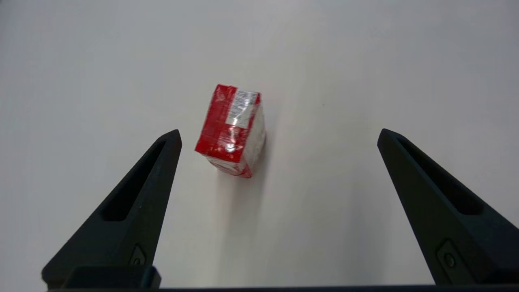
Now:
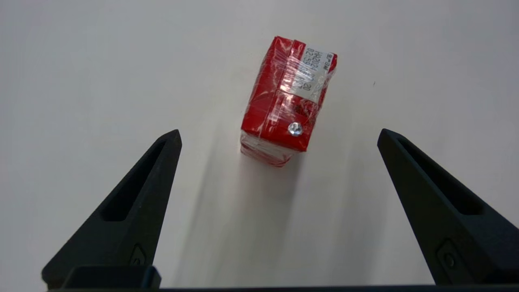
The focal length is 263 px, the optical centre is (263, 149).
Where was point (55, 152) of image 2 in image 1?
[80, 178]
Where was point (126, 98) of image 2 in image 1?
[130, 134]
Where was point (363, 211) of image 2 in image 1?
[320, 211]
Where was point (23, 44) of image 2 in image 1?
[58, 100]
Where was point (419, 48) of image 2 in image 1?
[362, 72]
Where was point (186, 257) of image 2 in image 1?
[177, 255]
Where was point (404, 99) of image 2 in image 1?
[350, 116]
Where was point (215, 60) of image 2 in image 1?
[196, 98]
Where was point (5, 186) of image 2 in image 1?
[45, 206]
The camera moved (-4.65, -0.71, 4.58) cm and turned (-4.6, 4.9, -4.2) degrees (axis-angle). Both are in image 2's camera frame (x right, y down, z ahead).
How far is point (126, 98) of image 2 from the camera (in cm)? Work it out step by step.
Same point in image 1: (130, 134)
Lens distortion: small
With the camera's turn undone = (130, 134) rotated by (4.6, -4.9, 4.2) degrees = (101, 100)
Parallax in x = 101 − 126 = -25 px
Pixels from centre = 101 − 263 = -162 px
Depth = (focal length × move right − pixels from centre × move ahead) / parallax = (263 × (-4.65) − (-162) × 4.58) / (-25) = (-1222.95 − (-741.96)) / (-25) = -480.99 / (-25) = 19.2 cm
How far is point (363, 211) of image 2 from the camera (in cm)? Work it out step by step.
Same point in image 1: (320, 211)
Lens distortion: small
With the camera's turn undone = (320, 211) rotated by (4.6, -4.9, 4.2) degrees = (292, 191)
Parallax in x = 292 − 363 = -71 px
Pixels from centre = 292 − 263 = 29 px
Depth = (focal length × move right − pixels from centre × move ahead) / parallax = (263 × (-4.65) − 29 × 4.58) / (-71) = (-1222.95 − 132.82) / (-71) = -1355.77 / (-71) = 19.1 cm
